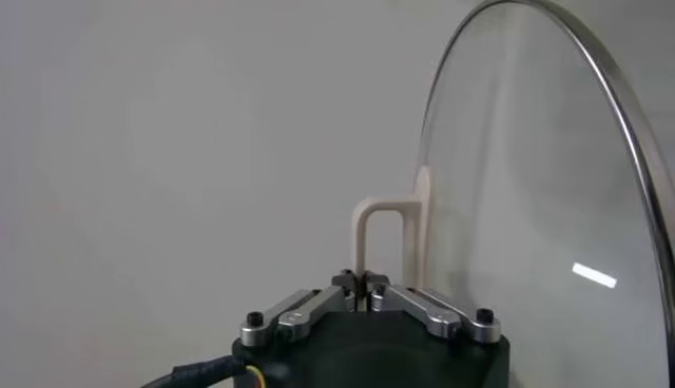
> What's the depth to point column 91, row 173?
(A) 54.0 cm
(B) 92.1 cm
A
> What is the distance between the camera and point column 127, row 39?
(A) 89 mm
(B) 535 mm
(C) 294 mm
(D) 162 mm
B
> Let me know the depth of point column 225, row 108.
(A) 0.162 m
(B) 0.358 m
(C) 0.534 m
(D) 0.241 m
C
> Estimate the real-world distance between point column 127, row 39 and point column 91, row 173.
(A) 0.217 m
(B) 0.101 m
A
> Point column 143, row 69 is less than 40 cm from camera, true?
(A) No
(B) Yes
A
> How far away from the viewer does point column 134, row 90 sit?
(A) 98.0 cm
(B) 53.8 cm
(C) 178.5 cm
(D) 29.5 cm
B
